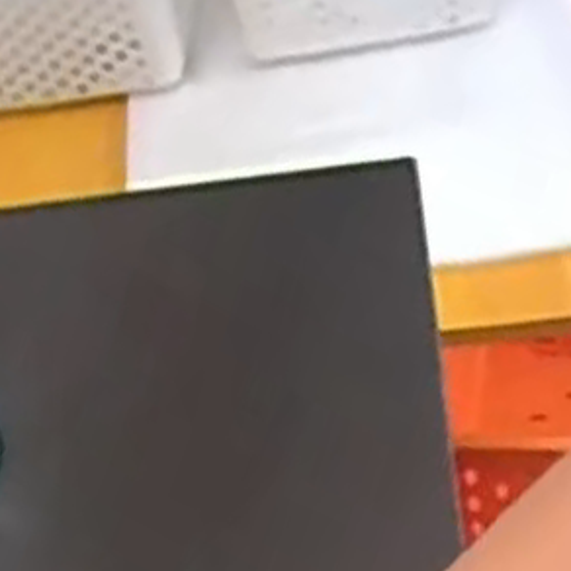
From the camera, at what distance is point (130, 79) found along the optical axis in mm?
990

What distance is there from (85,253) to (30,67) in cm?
52.9

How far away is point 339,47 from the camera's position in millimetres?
1025

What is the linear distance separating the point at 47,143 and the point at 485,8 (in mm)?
311

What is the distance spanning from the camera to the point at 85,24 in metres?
0.964

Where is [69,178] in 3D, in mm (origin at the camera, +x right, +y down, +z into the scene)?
(-141, -69, 960)

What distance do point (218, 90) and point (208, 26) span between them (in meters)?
0.044

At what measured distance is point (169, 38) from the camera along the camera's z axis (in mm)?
970

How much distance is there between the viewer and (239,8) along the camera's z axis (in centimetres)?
98.9

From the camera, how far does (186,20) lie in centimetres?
98.2

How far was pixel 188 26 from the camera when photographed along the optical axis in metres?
0.982

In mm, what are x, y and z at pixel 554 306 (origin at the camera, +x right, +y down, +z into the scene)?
(152, 11, 805)

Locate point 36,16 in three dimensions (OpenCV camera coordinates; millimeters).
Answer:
(-162, -175, 965)

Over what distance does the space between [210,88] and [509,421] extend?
587mm

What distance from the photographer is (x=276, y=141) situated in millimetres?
958

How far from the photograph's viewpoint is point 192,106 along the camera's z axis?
0.976 metres
